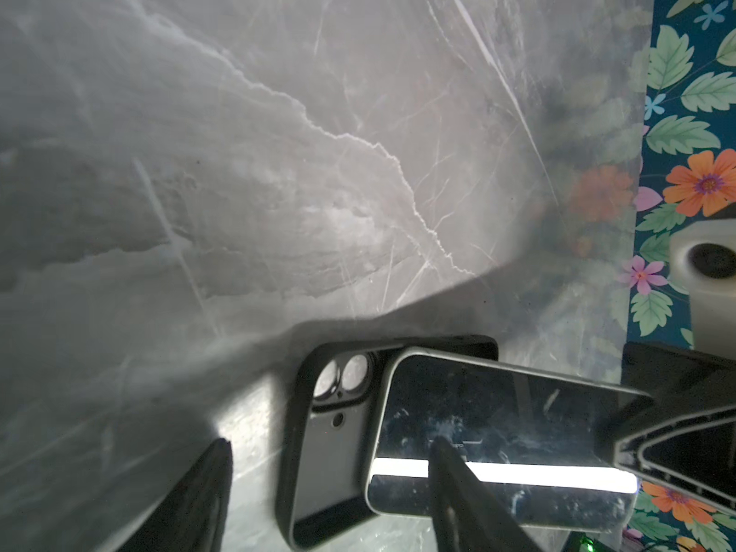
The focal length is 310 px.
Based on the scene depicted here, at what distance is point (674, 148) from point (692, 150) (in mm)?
19

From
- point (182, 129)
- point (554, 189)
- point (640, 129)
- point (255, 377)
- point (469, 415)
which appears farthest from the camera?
point (640, 129)

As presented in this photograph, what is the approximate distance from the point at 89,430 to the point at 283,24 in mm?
125

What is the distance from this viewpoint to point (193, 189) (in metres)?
0.084

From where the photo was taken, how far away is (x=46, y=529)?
0.066 meters

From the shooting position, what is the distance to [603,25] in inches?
12.78

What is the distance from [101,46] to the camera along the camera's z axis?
6.7cm

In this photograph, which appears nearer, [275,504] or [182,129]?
[182,129]

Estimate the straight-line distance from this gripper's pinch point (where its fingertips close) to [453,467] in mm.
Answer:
36

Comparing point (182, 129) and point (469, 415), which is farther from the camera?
point (469, 415)

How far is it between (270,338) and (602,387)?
173 mm

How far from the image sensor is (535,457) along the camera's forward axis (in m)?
0.165

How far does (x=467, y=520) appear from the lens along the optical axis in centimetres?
7.4

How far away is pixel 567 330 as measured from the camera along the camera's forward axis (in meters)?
0.339

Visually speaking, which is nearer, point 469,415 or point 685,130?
point 469,415

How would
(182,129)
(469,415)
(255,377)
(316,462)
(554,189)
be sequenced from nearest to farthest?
(182,129) < (255,377) < (316,462) < (469,415) < (554,189)

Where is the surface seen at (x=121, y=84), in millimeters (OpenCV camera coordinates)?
(-62, -45, 70)

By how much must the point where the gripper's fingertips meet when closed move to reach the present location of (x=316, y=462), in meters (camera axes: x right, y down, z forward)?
(-0.009, 0.020, 0.031)

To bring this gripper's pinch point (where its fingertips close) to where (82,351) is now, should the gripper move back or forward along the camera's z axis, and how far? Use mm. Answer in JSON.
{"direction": "back", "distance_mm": 24}

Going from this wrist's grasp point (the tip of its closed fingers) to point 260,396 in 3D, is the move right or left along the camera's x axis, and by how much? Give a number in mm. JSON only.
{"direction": "left", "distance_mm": 26}

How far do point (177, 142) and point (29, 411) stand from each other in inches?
2.82

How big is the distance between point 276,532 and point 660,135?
690 millimetres

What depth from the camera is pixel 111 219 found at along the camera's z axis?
0.071m

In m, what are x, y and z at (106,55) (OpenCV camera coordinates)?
(-0.063, -0.050, 0.068)

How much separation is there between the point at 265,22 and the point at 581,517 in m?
0.252

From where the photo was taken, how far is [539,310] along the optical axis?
11.00 inches

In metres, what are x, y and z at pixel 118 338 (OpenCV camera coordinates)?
(-0.066, 0.015, 0.073)
